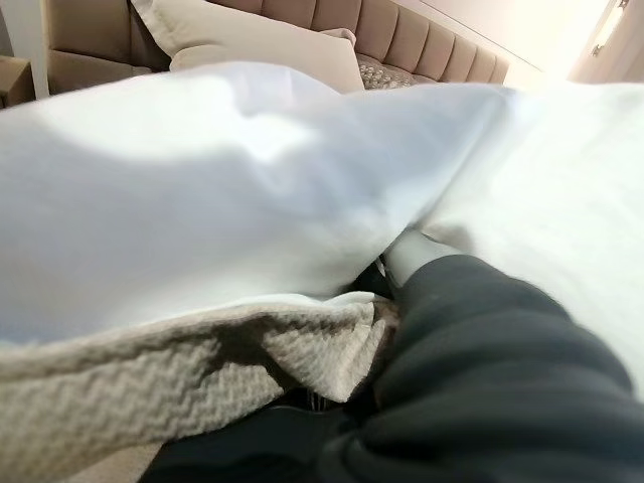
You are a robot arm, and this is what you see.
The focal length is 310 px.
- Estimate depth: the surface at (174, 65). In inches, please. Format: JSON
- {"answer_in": 32.2}
